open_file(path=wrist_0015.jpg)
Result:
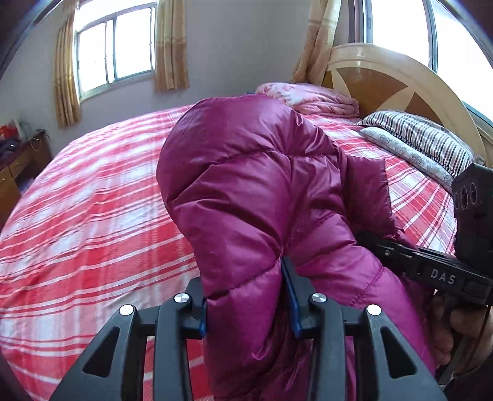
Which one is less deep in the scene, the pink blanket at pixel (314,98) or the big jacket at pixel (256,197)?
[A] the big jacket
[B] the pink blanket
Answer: [A] the big jacket
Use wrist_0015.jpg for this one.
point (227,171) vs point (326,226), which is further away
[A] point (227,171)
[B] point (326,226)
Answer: [B] point (326,226)
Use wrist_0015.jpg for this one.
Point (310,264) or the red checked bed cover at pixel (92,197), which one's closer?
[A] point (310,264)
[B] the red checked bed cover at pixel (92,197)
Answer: [A] point (310,264)
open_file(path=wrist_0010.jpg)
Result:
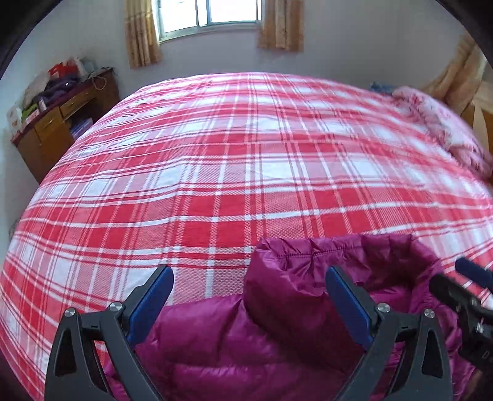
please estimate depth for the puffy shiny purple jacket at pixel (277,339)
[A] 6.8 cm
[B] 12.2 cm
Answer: [B] 12.2 cm
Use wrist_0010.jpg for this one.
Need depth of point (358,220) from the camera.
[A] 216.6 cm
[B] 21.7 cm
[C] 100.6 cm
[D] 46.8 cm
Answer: [B] 21.7 cm
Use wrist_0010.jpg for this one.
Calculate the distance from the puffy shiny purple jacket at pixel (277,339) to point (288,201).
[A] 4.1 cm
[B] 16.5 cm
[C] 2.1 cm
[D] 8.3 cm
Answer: [B] 16.5 cm
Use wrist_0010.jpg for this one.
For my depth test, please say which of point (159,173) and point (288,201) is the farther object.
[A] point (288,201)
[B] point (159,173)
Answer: [B] point (159,173)
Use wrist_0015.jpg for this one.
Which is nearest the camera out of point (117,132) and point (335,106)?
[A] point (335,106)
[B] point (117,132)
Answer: [B] point (117,132)
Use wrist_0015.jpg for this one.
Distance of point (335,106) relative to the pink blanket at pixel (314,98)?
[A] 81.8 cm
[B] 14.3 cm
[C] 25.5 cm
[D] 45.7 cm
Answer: [B] 14.3 cm
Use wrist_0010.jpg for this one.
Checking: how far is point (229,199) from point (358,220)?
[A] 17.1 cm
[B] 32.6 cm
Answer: [A] 17.1 cm
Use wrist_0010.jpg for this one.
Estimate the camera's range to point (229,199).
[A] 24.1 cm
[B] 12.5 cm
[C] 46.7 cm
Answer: [A] 24.1 cm
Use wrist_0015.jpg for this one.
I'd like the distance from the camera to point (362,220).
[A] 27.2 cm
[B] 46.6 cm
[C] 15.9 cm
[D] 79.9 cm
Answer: [C] 15.9 cm
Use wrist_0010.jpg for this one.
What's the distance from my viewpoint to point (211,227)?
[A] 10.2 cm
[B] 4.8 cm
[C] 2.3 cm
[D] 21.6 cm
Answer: [D] 21.6 cm
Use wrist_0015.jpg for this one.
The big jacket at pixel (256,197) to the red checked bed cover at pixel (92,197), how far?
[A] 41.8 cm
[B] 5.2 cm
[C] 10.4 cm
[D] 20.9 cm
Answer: [A] 41.8 cm
